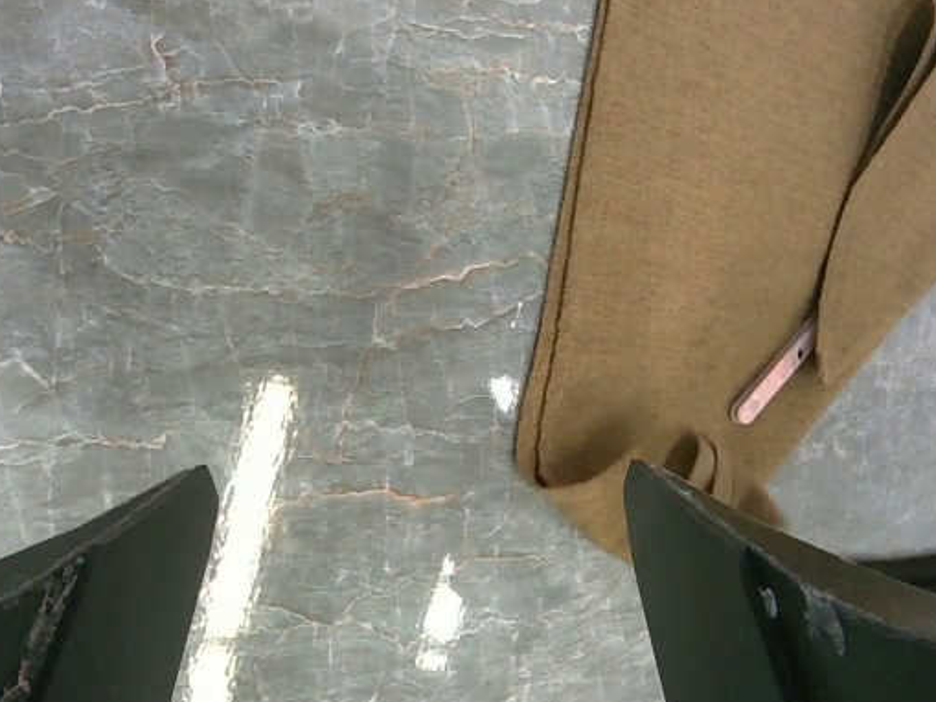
Under 50 centimeters from my fingertips to the pale pink handle?

Yes.

